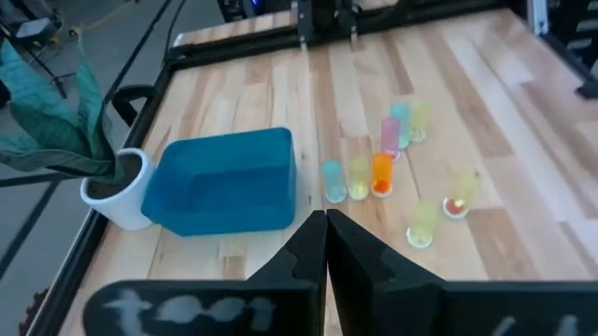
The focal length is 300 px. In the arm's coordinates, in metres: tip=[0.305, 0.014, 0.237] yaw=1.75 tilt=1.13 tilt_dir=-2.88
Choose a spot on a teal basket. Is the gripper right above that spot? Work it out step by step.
Teal basket: at (224, 182)
Going straight down, the gripper lands: below the image
Error right in the image ≈ -0.165 m
Error up in the image ≈ 0.238 m
Image right, in the arm's axes = (cos(yaw), sin(yaw)) = (cos(1.75), sin(1.75)) = (-0.178, 0.984)
Image up, in the arm's axes = (-sin(yaw), cos(yaw)) = (-0.984, -0.178)
Move = error right × image right + error up × image up = -0.165 × (-0.178, 0.984) + 0.238 × (-0.984, -0.178) = (-0.205, -0.205) m
Target = tip + move = (0.305, 0.014) + (-0.205, -0.205) = (0.100, -0.191) m
Length of the move = √((-0.205)² + (-0.205)²) = 0.290 m
Lined up (within 0.02 m)? 0.290 ≥ 0.02, so no
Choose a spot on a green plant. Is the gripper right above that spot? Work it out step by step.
Green plant: at (118, 187)
Going straight down, the gripper lands: below the image
Error right in the image ≈ -0.283 m
Error up in the image ≈ 0.198 m
Image right, in the arm's axes = (cos(yaw), sin(yaw)) = (cos(1.75), sin(1.75)) = (-0.178, 0.984)
Image up, in the arm's axes = (-sin(yaw), cos(yaw)) = (-0.984, -0.178)
Move = error right × image right + error up × image up = -0.283 × (-0.178, 0.984) + 0.198 × (-0.984, -0.178) = (-0.144, -0.314) m
Target = tip + move = (0.305, 0.014) + (-0.144, -0.314) = (0.161, -0.300) m
Length of the move = √((-0.144)² + (-0.314)²) = 0.345 m
Lined up (within 0.02 m)? 0.345 ≥ 0.02, so no
